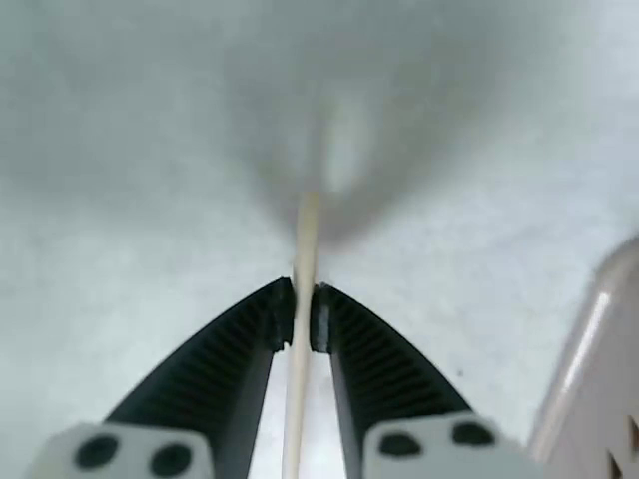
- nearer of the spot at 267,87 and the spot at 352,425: The spot at 352,425.
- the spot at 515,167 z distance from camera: 13.0 cm.
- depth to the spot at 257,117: 12.4 cm.
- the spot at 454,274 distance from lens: 14.6 cm.
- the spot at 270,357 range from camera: 11.5 cm.
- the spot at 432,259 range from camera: 14.4 cm.
